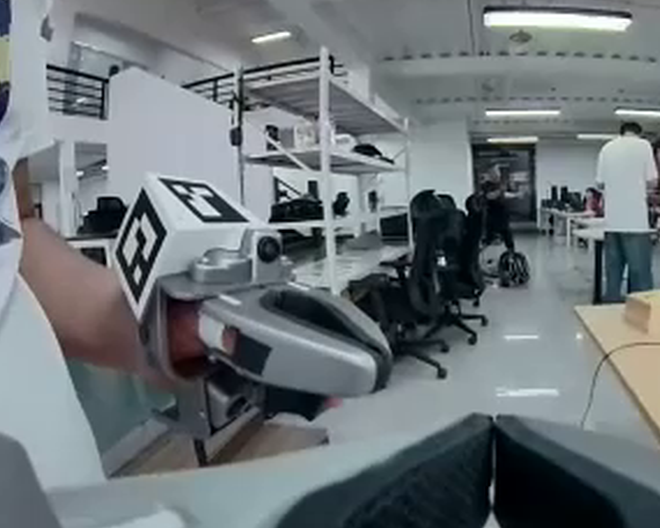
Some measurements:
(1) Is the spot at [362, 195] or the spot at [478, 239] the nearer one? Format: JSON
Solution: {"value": "spot at [478, 239]"}
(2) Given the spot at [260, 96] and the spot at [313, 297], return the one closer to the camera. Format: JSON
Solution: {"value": "spot at [313, 297]"}
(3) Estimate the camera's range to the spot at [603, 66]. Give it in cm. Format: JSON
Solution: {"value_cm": 292}
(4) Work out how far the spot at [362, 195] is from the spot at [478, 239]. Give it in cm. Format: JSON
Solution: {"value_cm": 161}
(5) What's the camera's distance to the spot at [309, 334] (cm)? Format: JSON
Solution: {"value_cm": 19}
